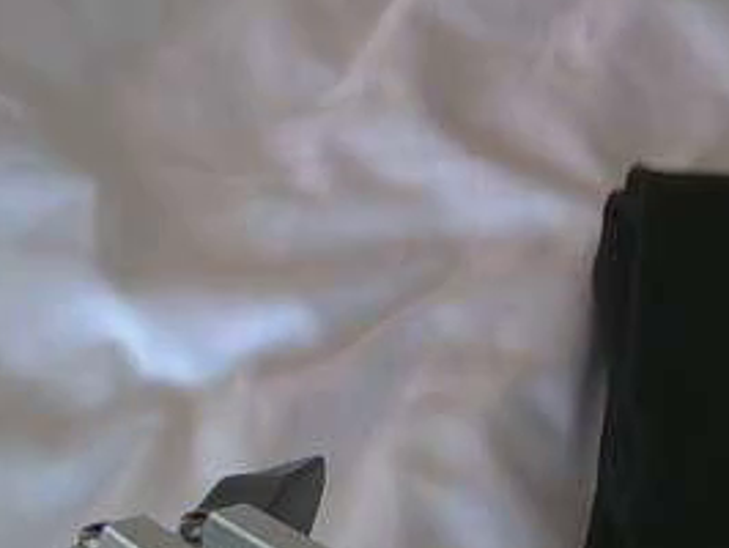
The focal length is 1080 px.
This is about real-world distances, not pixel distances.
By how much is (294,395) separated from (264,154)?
4.56 inches

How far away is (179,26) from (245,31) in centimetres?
2.6

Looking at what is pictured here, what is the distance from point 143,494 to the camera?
0.891ft

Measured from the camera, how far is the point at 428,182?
35.2 centimetres

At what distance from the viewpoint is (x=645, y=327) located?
0.917 ft

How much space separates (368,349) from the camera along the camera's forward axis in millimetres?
300

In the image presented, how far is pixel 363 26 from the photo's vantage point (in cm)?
44.6

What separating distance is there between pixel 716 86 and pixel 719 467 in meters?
0.188

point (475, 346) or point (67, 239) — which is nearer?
point (475, 346)

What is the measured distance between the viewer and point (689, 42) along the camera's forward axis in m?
0.410

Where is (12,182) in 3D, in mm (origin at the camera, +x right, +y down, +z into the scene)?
(-107, -29, 351)

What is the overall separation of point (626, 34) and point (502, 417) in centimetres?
20.2

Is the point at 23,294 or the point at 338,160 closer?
the point at 23,294

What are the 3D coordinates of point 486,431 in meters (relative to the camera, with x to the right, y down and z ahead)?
(0.031, 0.040, 0.275)

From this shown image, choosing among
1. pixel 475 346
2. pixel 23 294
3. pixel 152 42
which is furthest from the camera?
pixel 152 42

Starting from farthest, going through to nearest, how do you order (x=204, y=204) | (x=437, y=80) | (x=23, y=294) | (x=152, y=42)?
(x=152, y=42)
(x=437, y=80)
(x=204, y=204)
(x=23, y=294)

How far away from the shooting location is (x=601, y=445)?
27.0 centimetres

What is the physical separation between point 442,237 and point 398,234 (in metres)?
0.014

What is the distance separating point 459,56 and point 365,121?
5.5 centimetres

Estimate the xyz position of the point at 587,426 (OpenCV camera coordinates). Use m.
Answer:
(0.058, 0.039, 0.276)

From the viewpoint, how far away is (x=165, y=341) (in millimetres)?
312

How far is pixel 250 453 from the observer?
0.277 meters

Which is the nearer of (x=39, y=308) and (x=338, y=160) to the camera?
(x=39, y=308)
